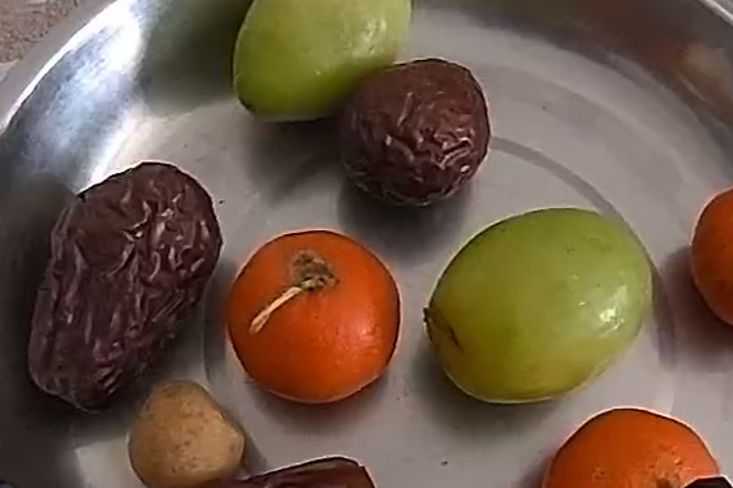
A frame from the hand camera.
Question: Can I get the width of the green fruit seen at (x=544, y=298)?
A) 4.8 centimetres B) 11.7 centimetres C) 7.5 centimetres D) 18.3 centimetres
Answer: A

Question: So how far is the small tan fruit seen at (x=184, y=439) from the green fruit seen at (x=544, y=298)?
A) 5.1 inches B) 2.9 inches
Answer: B

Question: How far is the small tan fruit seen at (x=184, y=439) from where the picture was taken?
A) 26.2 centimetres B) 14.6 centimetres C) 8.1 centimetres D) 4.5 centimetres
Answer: B

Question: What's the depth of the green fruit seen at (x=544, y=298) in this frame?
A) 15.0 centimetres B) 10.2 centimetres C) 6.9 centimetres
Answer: A

